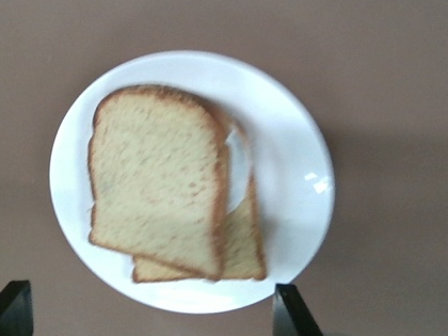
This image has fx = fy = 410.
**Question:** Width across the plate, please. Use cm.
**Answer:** 23.1cm

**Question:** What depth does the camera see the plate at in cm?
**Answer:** 31.8cm

